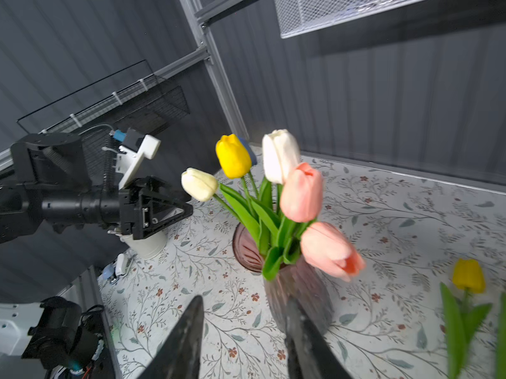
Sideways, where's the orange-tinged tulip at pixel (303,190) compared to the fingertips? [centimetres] right: 4.3 cm
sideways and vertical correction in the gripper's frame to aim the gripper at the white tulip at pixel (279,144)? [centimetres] right: 2.8 cm, up: 3.6 cm
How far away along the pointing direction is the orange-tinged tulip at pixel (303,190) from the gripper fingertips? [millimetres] ~84 mm
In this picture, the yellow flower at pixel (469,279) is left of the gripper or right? right
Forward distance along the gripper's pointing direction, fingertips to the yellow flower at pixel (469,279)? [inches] ~6.1 in
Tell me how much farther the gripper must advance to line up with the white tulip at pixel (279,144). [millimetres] ~118 mm
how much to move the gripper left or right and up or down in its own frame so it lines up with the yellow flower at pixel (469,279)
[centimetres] right: 31.5 cm, down: 15.8 cm
